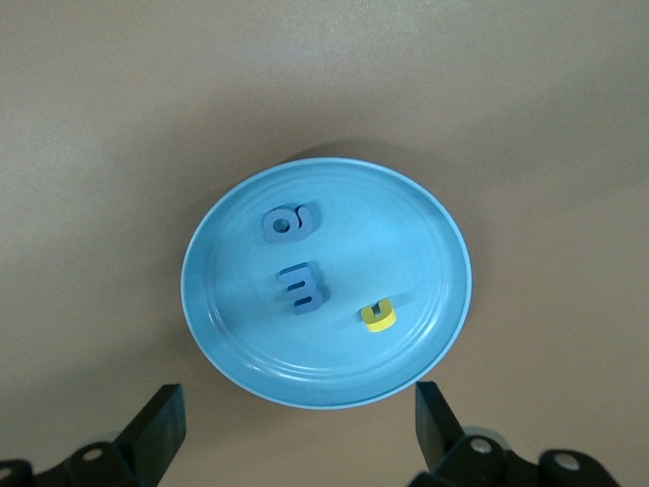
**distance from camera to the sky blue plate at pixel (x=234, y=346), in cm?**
The depth is 29.8 centimetres.

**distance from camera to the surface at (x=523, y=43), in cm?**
The depth is 22.9 centimetres.

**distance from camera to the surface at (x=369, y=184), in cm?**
The depth is 25.4 centimetres.

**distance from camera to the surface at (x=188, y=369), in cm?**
The depth is 32.1 centimetres.

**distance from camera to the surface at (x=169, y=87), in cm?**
The depth is 23.5 centimetres.

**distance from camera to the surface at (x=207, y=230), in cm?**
The depth is 25.1 centimetres.

